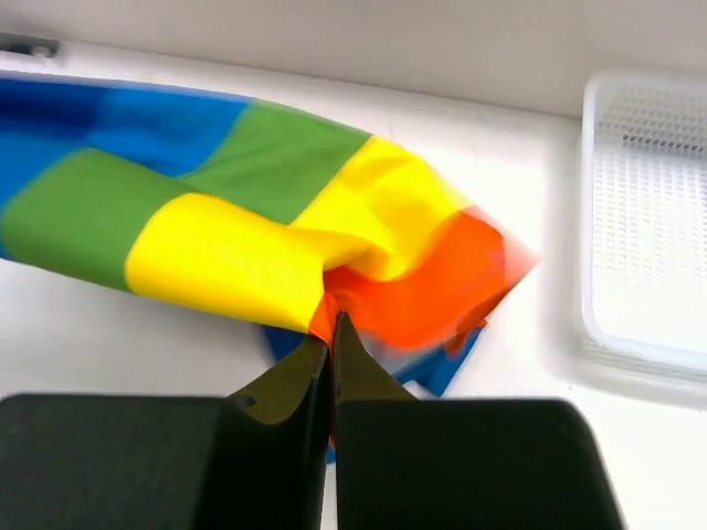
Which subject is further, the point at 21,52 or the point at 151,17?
the point at 21,52

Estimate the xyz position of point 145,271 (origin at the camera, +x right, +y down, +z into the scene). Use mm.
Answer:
(-77, 0, 158)

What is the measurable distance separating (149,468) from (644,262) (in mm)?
651

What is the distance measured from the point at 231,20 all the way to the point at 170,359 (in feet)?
1.446

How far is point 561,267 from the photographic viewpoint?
55.6 cm

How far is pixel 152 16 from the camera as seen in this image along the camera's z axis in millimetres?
573

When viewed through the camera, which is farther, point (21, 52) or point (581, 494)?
point (21, 52)

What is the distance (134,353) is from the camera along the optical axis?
1.756 feet

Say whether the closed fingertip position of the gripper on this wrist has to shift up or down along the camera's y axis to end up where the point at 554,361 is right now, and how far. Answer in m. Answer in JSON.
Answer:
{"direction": "down", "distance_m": 0.093}

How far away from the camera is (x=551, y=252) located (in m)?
0.563

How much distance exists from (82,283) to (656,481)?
2.418 feet

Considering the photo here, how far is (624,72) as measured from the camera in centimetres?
51.3

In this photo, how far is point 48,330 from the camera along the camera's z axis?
21.50 inches

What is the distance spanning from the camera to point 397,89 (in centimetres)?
63.1

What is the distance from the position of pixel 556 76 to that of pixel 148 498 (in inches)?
25.23

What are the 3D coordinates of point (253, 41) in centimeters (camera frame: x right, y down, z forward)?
(-13.7, -31.4, 58.6)

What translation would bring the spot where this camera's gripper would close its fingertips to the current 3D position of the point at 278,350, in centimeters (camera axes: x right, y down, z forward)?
(-8.5, 8.0, 38.0)

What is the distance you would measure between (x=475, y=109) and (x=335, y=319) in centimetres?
58.1

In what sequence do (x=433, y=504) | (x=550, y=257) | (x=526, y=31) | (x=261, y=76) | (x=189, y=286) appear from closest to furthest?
1. (x=433, y=504)
2. (x=189, y=286)
3. (x=526, y=31)
4. (x=550, y=257)
5. (x=261, y=76)

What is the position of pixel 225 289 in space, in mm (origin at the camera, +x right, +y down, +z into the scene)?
(-46, 7, 157)

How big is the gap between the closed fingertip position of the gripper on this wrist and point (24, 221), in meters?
0.129

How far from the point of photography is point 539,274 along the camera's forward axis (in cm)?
55.4

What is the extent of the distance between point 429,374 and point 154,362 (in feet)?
1.103

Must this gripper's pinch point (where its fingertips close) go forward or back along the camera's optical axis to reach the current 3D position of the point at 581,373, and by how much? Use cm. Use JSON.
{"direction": "forward", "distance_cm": 36.7}

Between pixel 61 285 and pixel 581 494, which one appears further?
pixel 61 285

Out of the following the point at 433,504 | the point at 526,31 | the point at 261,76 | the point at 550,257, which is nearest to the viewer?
the point at 433,504

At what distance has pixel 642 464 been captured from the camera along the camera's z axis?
486 mm
